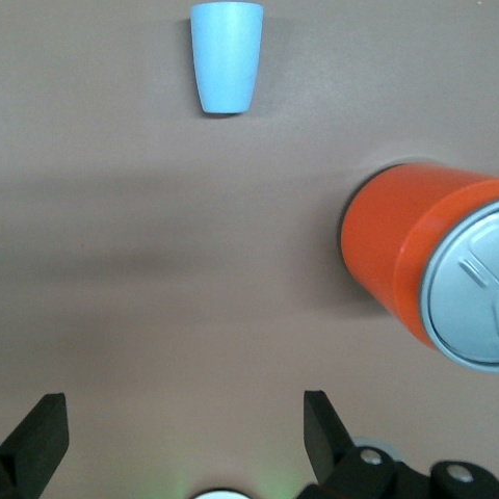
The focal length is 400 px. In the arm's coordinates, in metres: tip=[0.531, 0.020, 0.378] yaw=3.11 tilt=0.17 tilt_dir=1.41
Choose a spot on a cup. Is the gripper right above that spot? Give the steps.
Cup: at (225, 26)
Going straight down, the gripper lands at: (207, 215)
Offset right in the picture ~ 0.021 m
Offset up in the picture ~ 0.208 m
Picture right, in the arm's axes = (cos(yaw), sin(yaw)) = (cos(3.11), sin(3.11)) = (-1.000, 0.032)
Picture up, in the arm's axes = (-sin(yaw), cos(yaw)) = (-0.032, -1.000)
Move = offset right * picture right + offset up * picture up = 0.021 * (-1.000, 0.032) + 0.208 * (-0.032, -1.000) = (-0.028, -0.207) m
Target = tip + move = (0.531, 0.020) + (-0.028, -0.207) = (0.503, -0.187) m
Length of the move = sqrt((-0.028)**2 + (-0.207)**2) = 0.209 m
Lined up (within 0.02 m)? 0.209 >= 0.02, so no
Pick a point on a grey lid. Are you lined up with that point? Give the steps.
Grey lid: at (481, 291)
Going straight down, the gripper lands at: (207, 215)
Offset right in the picture ~ 0.240 m
Offset up in the picture ~ -0.028 m
Picture right, in the arm's axes = (cos(yaw), sin(yaw)) = (cos(3.11), sin(3.11)) = (-1.000, 0.032)
Picture up, in the arm's axes = (-sin(yaw), cos(yaw)) = (-0.032, -1.000)
Move = offset right * picture right + offset up * picture up = 0.240 * (-1.000, 0.032) + (-0.028) * (-0.032, -1.000) = (-0.239, 0.036) m
Target = tip + move = (0.531, 0.020) + (-0.239, 0.036) = (0.292, 0.056) m
Length of the move = sqrt((-0.239)**2 + 0.036**2) = 0.242 m
Lined up (within 0.02 m)? 0.242 >= 0.02, so no
